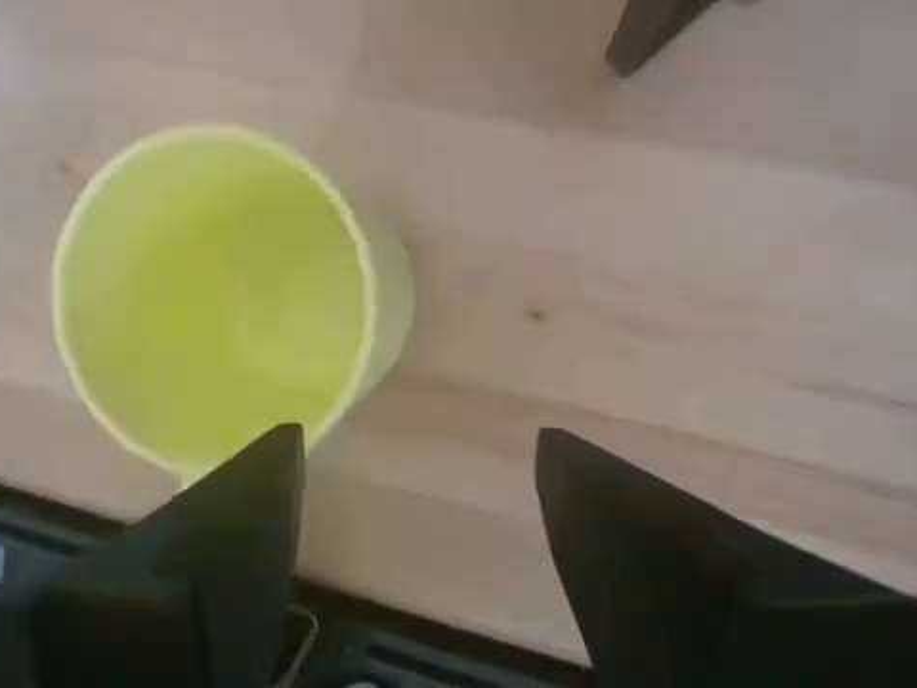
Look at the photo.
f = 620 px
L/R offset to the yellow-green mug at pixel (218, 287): 6.7 cm to the left
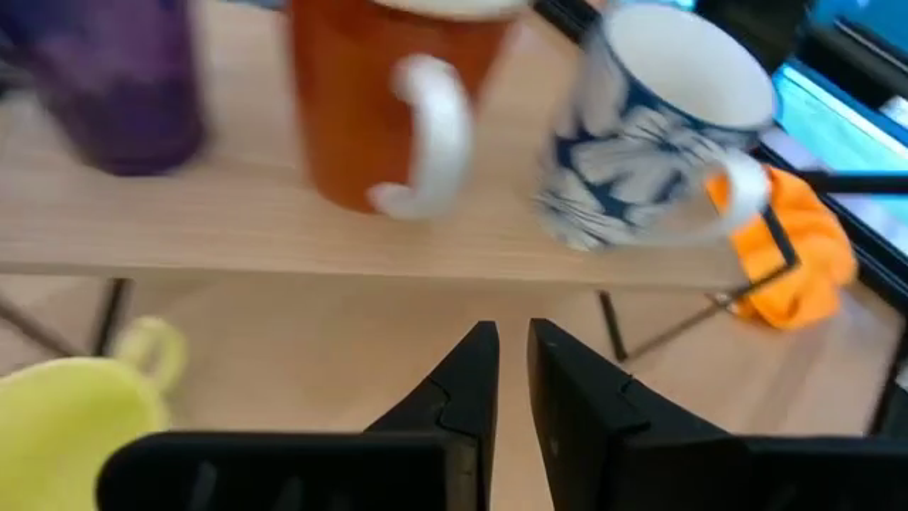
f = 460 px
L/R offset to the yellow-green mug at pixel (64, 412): 20.6 cm to the left
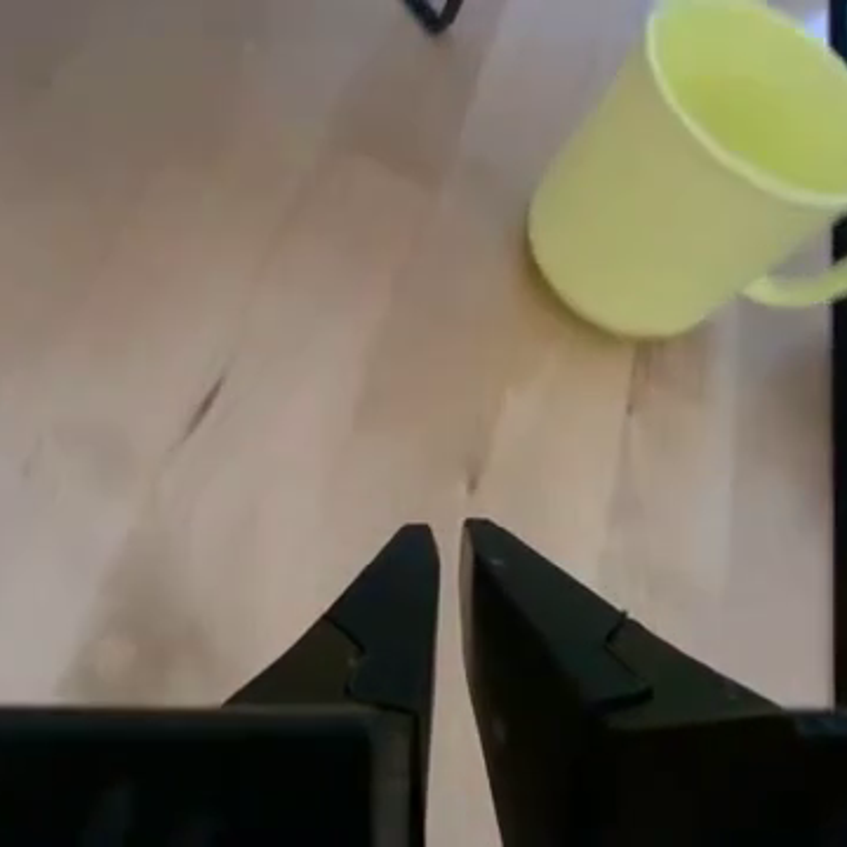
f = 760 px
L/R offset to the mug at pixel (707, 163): 9.0 cm to the right
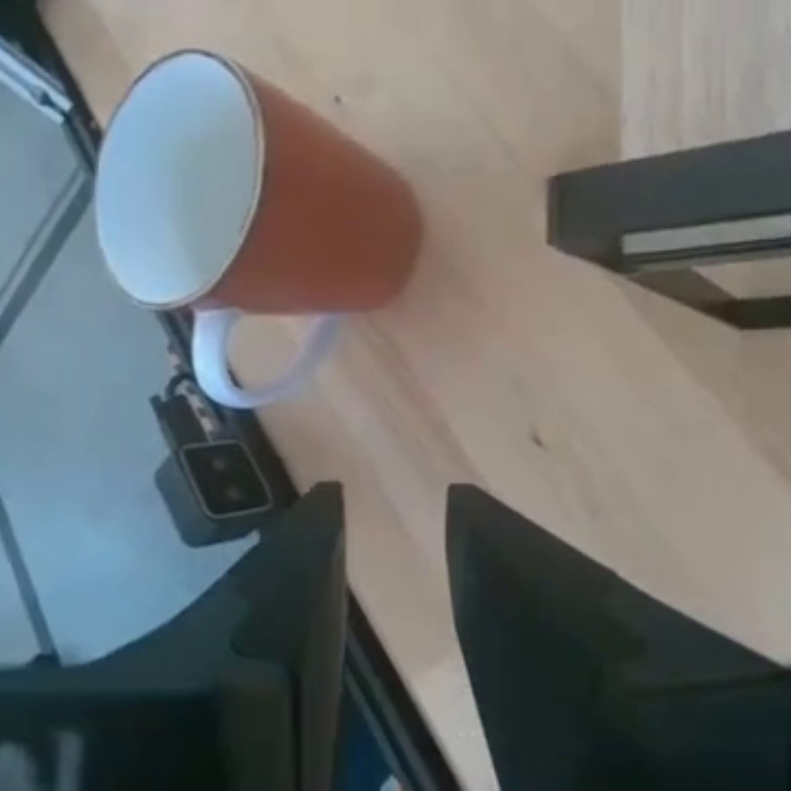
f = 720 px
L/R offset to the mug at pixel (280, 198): 3.3 cm to the left
